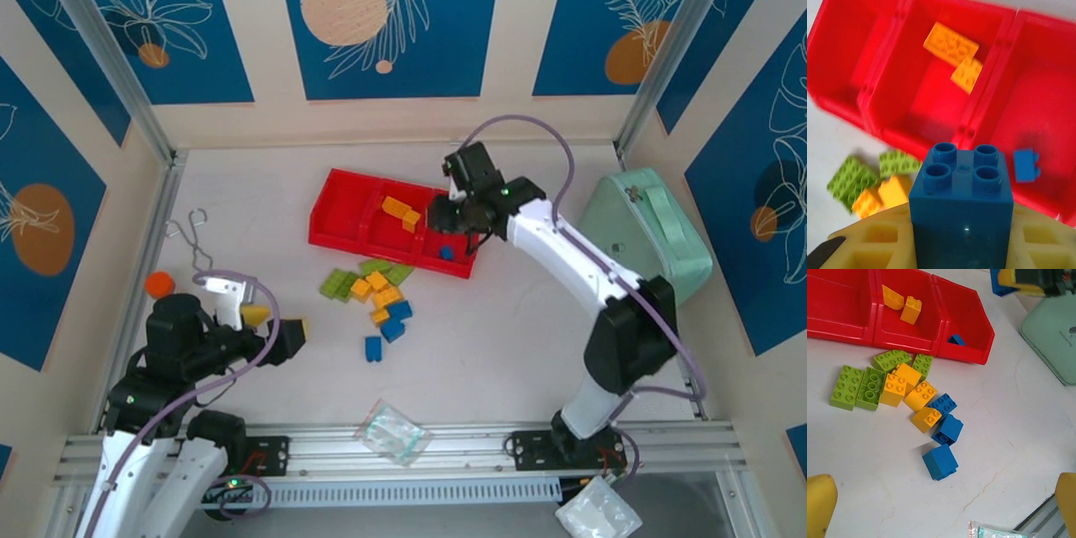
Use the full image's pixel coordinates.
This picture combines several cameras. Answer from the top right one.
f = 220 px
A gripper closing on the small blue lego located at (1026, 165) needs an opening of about 2 centimetres.
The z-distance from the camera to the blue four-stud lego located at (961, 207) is 6 centimetres.
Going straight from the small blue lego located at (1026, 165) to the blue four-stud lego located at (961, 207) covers 18 centimetres.
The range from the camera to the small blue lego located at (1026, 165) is 23 centimetres.
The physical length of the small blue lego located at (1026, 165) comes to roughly 3 centimetres.
